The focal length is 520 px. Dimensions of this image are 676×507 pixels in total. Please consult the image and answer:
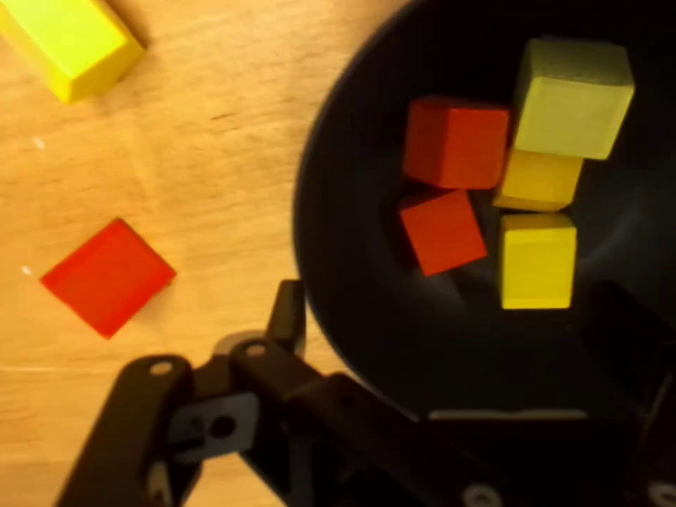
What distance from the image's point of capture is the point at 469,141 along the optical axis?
0.584ft

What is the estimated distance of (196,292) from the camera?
27.0cm

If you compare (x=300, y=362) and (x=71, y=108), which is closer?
(x=300, y=362)

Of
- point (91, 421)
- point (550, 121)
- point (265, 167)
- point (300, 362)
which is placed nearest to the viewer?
point (300, 362)

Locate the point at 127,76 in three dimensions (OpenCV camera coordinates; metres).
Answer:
(-0.091, -0.077, 0.229)

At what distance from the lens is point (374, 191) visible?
21.3 cm

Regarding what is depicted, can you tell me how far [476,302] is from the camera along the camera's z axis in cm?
23.6

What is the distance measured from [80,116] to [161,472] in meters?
0.204

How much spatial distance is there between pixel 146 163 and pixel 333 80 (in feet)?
0.317

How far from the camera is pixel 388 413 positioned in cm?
8.7

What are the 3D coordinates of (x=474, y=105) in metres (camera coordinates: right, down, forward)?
(0.047, -0.052, 0.178)

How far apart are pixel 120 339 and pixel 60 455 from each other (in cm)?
11.2

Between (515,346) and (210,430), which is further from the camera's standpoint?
(515,346)

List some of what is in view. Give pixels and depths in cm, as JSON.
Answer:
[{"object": "larger red block", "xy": [457, 144], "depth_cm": 17.8}, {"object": "smaller red block", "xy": [444, 233], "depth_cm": 20.4}, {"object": "pale yellow block", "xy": [573, 117], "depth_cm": 16.8}, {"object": "orange-yellow block", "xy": [542, 180], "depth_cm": 19.2}, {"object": "bright yellow block", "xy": [537, 267], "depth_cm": 20.1}]

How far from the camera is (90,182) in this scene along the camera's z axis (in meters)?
0.253

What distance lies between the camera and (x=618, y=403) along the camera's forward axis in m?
0.196

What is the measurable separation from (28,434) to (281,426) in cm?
31.1

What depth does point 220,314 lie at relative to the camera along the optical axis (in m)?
0.273
